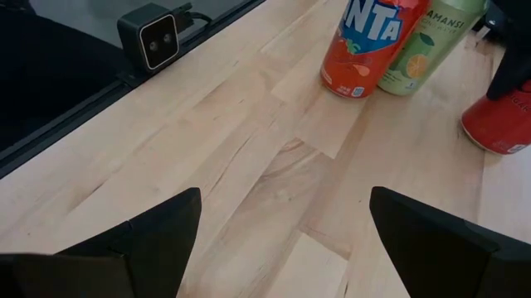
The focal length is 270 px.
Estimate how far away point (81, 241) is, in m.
0.178
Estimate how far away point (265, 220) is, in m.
0.208
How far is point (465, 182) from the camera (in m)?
0.266
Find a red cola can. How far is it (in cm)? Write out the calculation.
Position in the image: (496, 119)
Opposite edges: (495, 100), (513, 152)
Apparent size = √((513 - 495)² + (152 - 100)²) = 55 px
True size ≈ 6.0 cm
Distance from the camera = focal length · true size / apparent size = 270 · 6.0 / 55 = 29.5 cm
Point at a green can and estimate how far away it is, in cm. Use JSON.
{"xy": [452, 16], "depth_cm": 22.7}
